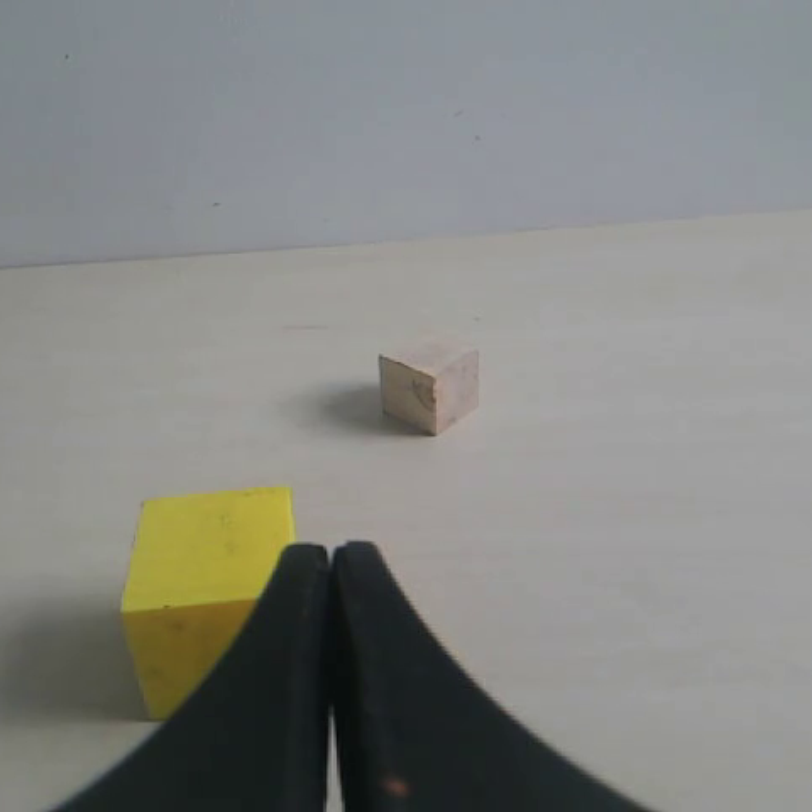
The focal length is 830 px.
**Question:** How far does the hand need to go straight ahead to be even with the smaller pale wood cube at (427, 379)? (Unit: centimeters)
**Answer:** Around 30.9 centimeters to go.

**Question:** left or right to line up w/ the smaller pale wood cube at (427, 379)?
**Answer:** Right, no doubt.

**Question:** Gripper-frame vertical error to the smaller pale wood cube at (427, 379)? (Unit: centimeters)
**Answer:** Move 8.2 centimeters down.

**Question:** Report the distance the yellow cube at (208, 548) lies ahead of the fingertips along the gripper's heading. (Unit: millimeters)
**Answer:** Around 168 millimeters forward.

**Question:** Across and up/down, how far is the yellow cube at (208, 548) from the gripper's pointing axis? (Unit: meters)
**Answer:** You'd move 0.041 meters to the left and 0.096 meters down.

